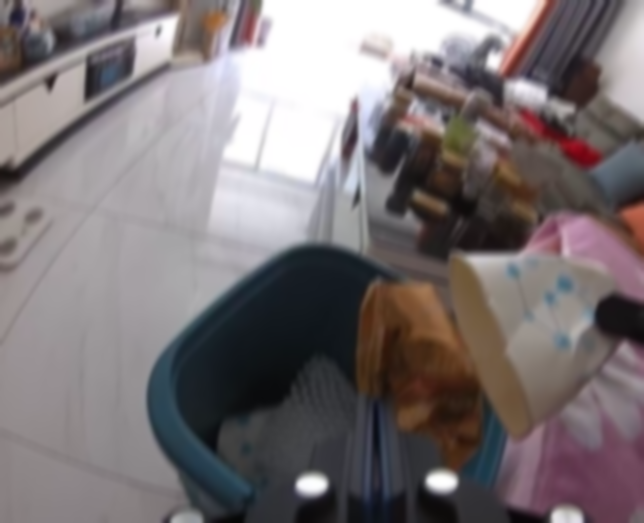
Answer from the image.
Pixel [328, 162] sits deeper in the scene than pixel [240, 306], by 5 ft.
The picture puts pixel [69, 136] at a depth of 5 ft.
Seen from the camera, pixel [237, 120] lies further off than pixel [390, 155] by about 3 ft.
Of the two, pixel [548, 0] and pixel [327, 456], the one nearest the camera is pixel [327, 456].
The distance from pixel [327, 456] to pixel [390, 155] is 4 ft.
